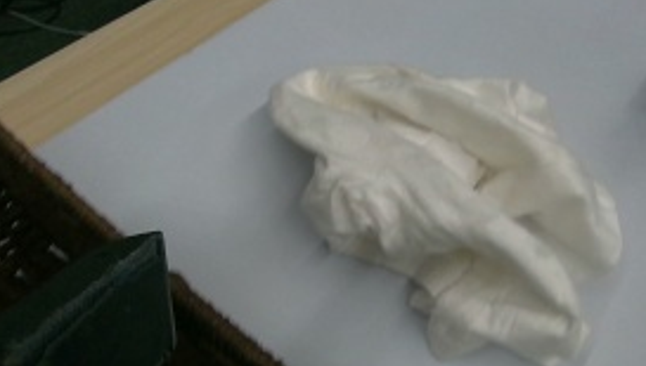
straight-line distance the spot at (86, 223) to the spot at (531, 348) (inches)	8.3
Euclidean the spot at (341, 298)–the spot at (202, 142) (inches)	6.2
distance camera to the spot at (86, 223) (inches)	7.9
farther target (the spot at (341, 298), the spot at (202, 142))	spot at (202, 142)
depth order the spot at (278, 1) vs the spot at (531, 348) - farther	spot at (278, 1)
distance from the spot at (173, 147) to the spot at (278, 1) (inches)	7.2
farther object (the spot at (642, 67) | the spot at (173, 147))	spot at (642, 67)
